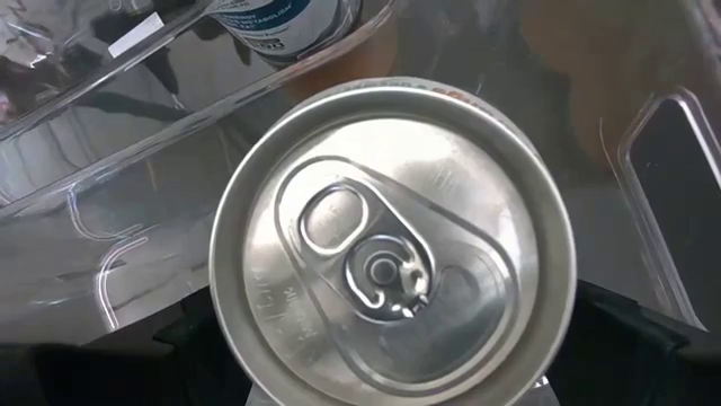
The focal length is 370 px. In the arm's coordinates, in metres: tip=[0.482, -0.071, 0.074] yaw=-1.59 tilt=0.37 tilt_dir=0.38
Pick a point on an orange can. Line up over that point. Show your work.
Orange can: pixel (388, 244)
Where the gripper would land: (397, 266)
Gap right in the image ≈ 0.001 m
Gap up in the image ≈ 0.012 m
Image right, in the arm's axes = (cos(yaw), sin(yaw)) = (cos(-1.59), sin(-1.59)) = (-0.019, -1.000)
Image up, in the arm's axes = (-sin(yaw), cos(yaw)) = (1.000, -0.019)
Move = gap right × image right + gap up × image up = 0.001 × (-0.019, -1.000) + 0.012 × (1.000, -0.019) = (0.012, -0.001) m
Target = tip + move = (0.482, -0.071) + (0.012, -0.001) = (0.494, -0.072) m
Distance to move = √(0.012² + (-0.001)²) = 0.012 m
Lined up before the move (within 0.02 m)? 0.012 < 0.02, so yes
